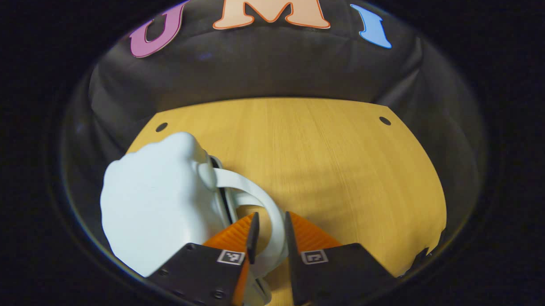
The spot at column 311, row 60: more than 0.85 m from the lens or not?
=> No
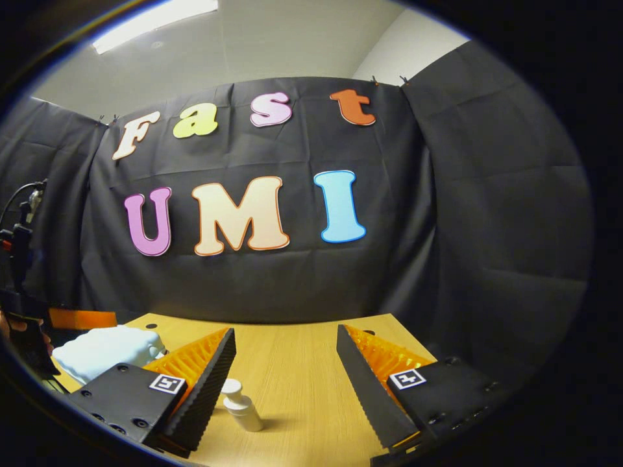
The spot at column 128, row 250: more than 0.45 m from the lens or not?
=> Yes
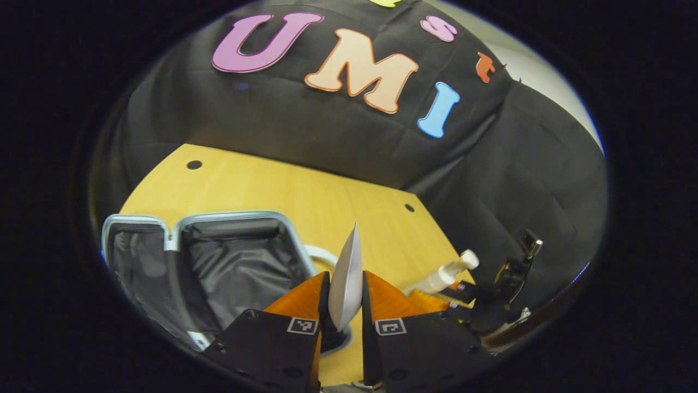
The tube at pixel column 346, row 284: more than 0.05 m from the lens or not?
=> Yes
